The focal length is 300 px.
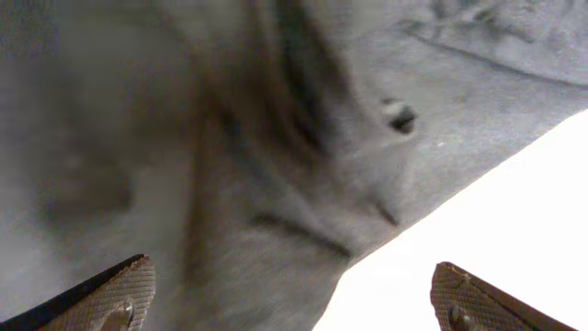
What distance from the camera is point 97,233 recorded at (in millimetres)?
143

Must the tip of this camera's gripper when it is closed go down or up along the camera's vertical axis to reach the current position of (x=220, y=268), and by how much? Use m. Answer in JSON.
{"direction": "down", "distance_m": 0.022}

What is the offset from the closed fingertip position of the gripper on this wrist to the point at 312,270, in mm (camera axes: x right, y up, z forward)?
(11, -26, 77)

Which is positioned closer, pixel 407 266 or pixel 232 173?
pixel 232 173

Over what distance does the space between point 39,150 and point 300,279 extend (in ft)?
0.464

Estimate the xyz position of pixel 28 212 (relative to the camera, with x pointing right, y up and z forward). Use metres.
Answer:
(-0.122, -0.021, 0.135)

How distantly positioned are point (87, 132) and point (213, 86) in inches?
2.23

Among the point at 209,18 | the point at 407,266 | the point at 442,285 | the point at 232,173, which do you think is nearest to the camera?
the point at 442,285

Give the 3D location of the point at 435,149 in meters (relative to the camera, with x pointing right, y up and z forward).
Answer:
(0.070, 0.009, 0.149)

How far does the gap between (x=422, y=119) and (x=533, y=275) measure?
0.154 m

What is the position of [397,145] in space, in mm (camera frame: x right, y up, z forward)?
(50, 10, 147)

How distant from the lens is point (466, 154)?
153 mm

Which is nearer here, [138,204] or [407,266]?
[138,204]

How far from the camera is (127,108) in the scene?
0.402 ft

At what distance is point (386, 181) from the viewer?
0.155m

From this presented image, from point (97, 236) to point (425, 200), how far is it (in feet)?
0.557

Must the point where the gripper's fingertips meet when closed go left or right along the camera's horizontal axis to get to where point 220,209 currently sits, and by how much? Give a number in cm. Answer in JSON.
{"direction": "left", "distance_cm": 3.5}

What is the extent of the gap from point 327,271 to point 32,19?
6.90 inches

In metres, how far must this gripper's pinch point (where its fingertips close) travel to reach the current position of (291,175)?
0.056

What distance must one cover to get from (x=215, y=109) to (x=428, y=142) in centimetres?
10.3

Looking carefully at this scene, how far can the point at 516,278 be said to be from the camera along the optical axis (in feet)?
0.662

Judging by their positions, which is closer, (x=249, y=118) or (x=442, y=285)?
(x=442, y=285)

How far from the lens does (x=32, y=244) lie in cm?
14.2

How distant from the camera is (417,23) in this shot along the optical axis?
127mm

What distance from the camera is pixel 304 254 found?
0.166 meters

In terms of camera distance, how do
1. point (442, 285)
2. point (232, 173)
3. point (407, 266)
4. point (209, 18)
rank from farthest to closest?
point (407, 266)
point (232, 173)
point (209, 18)
point (442, 285)

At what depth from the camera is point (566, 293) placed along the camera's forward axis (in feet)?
0.706
